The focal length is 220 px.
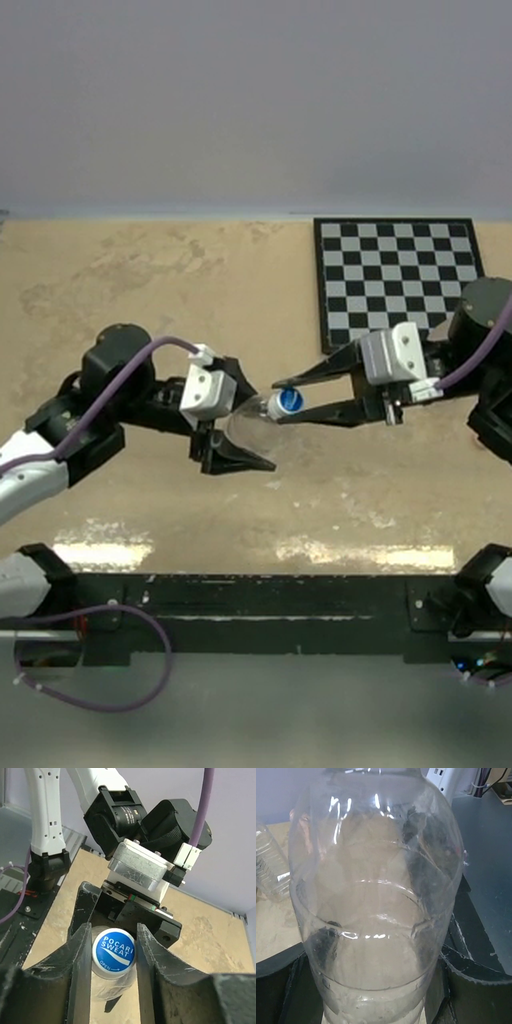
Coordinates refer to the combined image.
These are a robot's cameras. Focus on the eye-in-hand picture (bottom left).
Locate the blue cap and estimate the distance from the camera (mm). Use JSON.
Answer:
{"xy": [113, 952], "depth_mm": 128}

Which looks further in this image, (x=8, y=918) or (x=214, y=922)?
(x=214, y=922)

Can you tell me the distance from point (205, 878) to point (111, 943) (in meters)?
0.81

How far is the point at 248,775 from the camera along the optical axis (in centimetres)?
60.6

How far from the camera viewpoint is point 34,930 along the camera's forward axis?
526mm

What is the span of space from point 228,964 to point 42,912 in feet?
1.98

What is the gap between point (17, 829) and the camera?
0.69 meters

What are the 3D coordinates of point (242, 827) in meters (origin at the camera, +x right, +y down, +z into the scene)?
(0.353, -0.212, 0.709)

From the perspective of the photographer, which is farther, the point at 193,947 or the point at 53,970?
the point at 193,947

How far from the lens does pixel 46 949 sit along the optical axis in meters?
0.51

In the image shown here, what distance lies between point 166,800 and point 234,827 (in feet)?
1.85

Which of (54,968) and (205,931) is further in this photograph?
(205,931)

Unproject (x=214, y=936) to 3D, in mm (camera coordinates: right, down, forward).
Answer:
(303, 141, 790)

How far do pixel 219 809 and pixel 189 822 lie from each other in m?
0.52

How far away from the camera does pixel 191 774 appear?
620mm

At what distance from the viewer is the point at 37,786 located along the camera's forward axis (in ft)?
1.35

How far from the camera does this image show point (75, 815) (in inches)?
30.00

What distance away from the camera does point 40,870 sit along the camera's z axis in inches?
19.65
